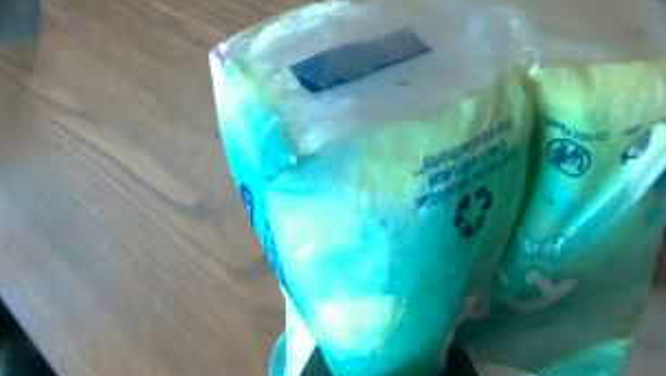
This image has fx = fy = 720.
Looking at the green packet at x=449, y=174 and the surface at x=141, y=344, the one further back is the surface at x=141, y=344.
In the real scene, the surface at x=181, y=122 and the green packet at x=449, y=174 are separated by 183 millimetres, point to point.
Of the surface at x=78, y=300 and the surface at x=73, y=91, the more distant from the viewpoint is the surface at x=78, y=300.
As for the surface at x=234, y=12 and the surface at x=572, y=27, the farther away is the surface at x=234, y=12.
